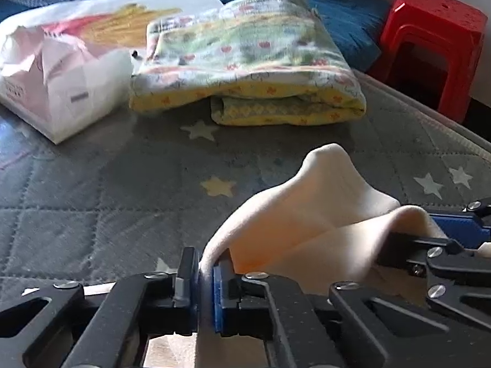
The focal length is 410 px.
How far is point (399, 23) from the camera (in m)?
1.029
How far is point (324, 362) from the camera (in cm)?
6.4
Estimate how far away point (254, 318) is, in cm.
9.6
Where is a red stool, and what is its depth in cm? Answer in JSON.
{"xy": [428, 19], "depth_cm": 96.4}
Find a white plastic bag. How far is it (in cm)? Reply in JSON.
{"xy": [59, 82], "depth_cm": 27.8}
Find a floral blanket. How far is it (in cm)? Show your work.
Location: (216, 47)
Edge pixels: (146, 48), (337, 48)
Span in pixels = 337 - 146 = 191 px
True span: about 17.6 cm
Distance from the camera = focal length * true span / span in pixels = 410 * 17.6 / 191 = 37.8 cm
